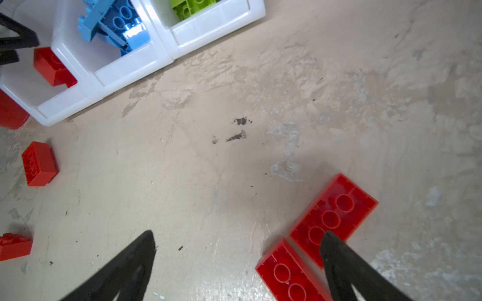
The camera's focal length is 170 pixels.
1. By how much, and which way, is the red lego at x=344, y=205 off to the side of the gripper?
8.2 centimeters to the right.
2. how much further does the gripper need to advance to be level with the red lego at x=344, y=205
About 3.5 centimeters.
